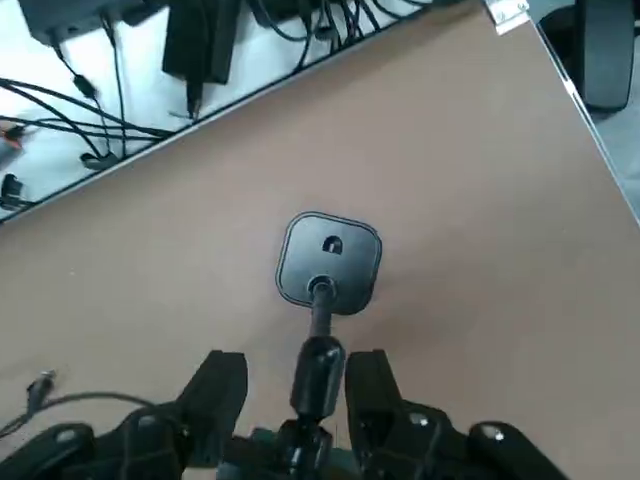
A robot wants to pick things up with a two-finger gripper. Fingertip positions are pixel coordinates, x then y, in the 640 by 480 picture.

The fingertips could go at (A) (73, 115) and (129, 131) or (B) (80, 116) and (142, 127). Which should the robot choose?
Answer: B

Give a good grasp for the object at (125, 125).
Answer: [[107, 136], [112, 102]]

